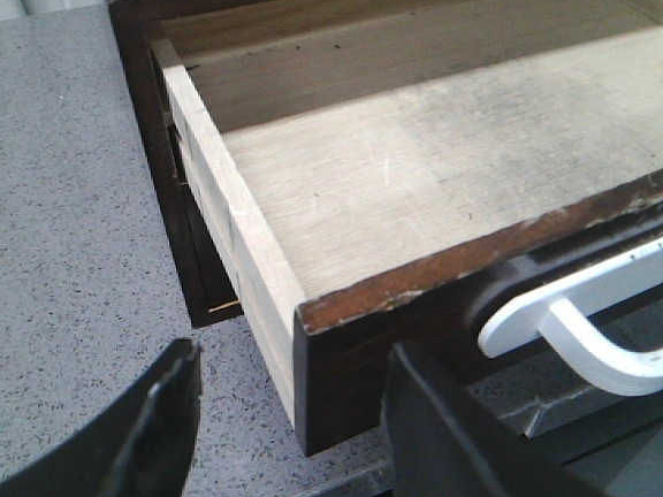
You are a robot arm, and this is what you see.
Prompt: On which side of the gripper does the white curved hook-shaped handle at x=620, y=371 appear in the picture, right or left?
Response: right

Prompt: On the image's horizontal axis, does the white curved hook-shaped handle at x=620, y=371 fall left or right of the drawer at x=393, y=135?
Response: right

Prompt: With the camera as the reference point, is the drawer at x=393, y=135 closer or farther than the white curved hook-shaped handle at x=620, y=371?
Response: farther

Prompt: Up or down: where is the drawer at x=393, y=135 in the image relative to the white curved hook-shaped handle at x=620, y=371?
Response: up

